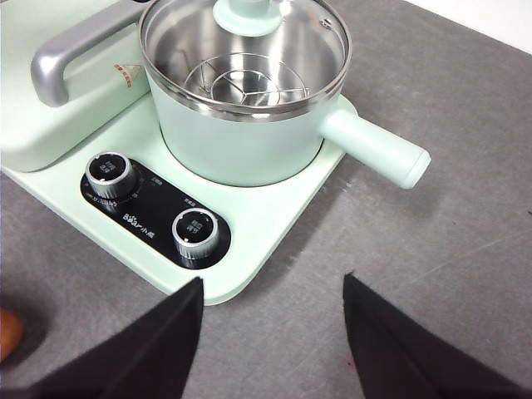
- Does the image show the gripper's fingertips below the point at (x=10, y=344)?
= no
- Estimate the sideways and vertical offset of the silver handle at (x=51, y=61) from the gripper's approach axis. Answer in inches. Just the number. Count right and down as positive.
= [-6.5, -2.6]
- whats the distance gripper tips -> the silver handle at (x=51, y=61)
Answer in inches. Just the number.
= 10.3
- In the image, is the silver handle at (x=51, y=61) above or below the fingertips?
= above
